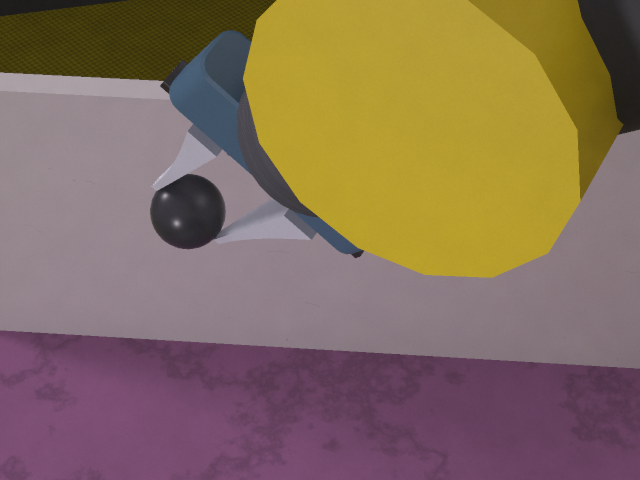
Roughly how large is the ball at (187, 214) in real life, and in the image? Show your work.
Real size ~ 3.9 cm
Edges: (156, 232), (221, 195)
Apparent size = sqrt((221 - 156)**2 + (232 - 195)**2) = 75 px
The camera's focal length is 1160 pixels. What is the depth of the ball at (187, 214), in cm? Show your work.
Distance from the camera = focal length * real size / apparent size = 1160 * 3.9 / 75 = 60.3 cm
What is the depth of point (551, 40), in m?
0.297
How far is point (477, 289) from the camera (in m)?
0.906
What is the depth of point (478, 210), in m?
0.334
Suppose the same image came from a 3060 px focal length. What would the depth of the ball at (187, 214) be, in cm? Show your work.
Distance from the camera = focal length * real size / apparent size = 3060 * 3.9 / 75 = 159.1 cm
